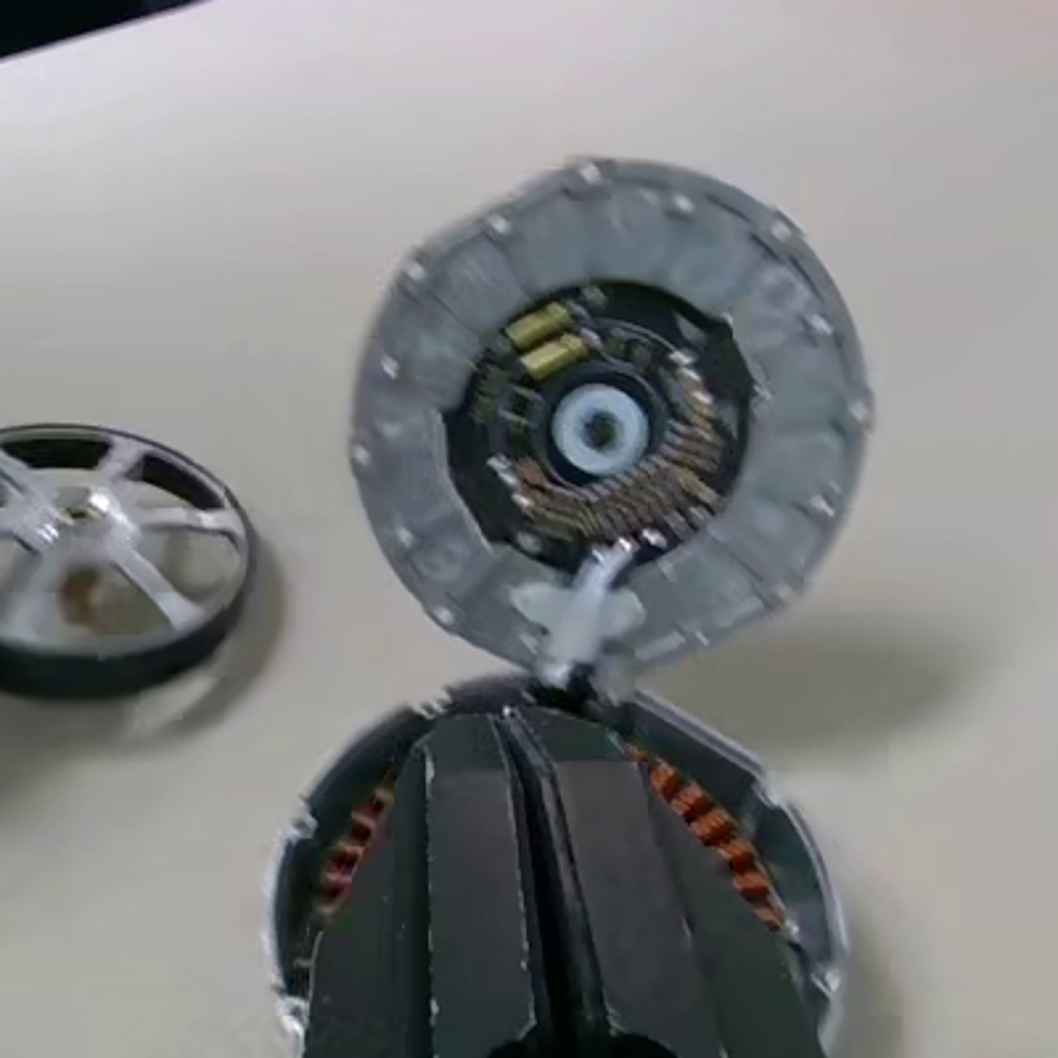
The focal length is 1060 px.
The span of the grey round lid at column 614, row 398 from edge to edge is 4 inches.
